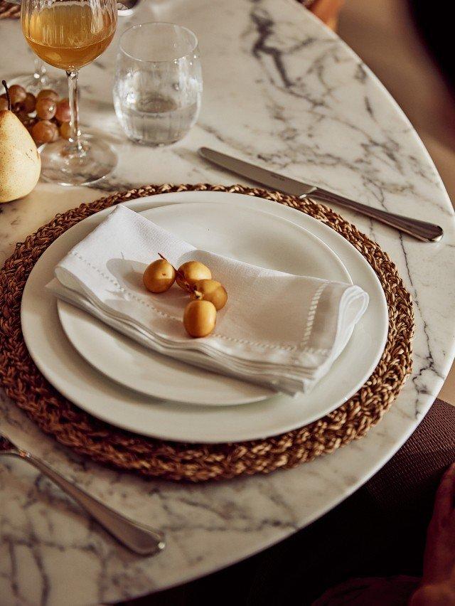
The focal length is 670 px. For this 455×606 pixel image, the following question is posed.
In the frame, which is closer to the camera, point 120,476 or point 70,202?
point 120,476

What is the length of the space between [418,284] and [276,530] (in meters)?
0.37

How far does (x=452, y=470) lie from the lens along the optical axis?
2.73 ft

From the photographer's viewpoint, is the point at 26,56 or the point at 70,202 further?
the point at 26,56

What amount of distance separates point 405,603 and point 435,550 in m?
0.08

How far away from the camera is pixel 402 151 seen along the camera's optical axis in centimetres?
101

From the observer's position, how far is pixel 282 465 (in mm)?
578

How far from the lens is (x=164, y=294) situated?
69 cm

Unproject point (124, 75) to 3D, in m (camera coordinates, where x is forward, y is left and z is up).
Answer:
(0.93, 0.14, 0.32)

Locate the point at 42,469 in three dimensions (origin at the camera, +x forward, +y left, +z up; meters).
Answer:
(0.56, 0.16, -0.14)

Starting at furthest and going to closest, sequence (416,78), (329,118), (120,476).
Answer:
(416,78), (329,118), (120,476)

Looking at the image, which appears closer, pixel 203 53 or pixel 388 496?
pixel 388 496

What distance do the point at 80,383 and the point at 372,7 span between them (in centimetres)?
258

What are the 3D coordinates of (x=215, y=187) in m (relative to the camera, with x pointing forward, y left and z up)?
(0.87, 0.02, 0.15)

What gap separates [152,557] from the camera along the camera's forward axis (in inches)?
20.5

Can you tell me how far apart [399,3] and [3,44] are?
6.79ft

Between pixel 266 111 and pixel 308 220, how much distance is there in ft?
1.11

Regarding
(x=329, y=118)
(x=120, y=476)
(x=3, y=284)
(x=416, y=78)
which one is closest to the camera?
(x=120, y=476)

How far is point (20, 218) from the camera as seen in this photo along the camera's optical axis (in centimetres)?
85

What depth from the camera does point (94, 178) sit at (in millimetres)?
923

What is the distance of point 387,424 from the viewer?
63 centimetres

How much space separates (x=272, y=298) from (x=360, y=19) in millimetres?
2335

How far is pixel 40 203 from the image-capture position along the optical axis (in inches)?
34.5
